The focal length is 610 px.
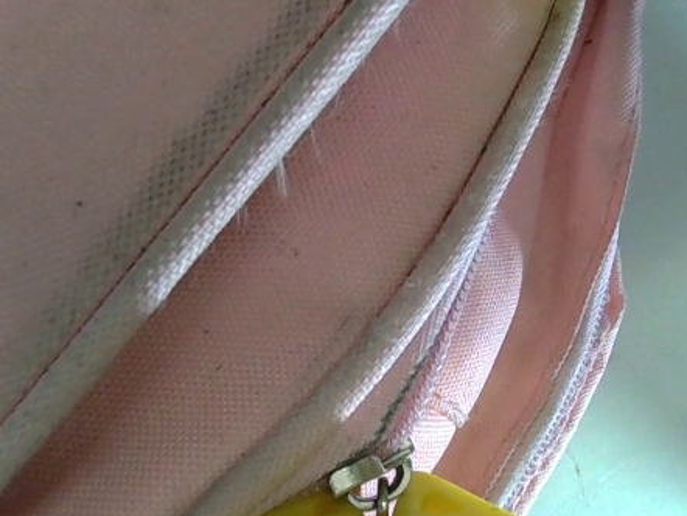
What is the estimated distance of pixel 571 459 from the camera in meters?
0.221

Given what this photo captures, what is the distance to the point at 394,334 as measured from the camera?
0.074 m

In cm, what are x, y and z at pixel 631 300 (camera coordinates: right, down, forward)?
(11.4, 1.7, 23.5)

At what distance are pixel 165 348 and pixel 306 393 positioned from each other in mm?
18

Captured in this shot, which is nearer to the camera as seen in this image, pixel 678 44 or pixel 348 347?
pixel 348 347

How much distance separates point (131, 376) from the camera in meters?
0.072

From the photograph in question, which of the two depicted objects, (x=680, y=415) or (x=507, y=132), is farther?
(x=680, y=415)

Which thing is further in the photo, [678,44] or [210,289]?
[678,44]

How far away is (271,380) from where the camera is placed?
0.072m

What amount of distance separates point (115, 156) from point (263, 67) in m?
0.020

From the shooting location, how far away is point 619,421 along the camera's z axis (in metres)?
0.230

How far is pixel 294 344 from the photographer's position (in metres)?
0.073

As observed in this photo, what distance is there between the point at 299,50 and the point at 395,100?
1.7 centimetres

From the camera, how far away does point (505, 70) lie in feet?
0.279

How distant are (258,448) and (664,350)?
0.722 feet

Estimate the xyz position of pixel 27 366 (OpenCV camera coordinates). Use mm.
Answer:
(-35, 12, 68)

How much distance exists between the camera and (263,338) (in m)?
0.073

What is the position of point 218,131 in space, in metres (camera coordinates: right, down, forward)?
(-0.014, -0.014, 0.069)

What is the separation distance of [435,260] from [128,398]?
0.040 m

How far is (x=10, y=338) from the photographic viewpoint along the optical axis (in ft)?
0.225
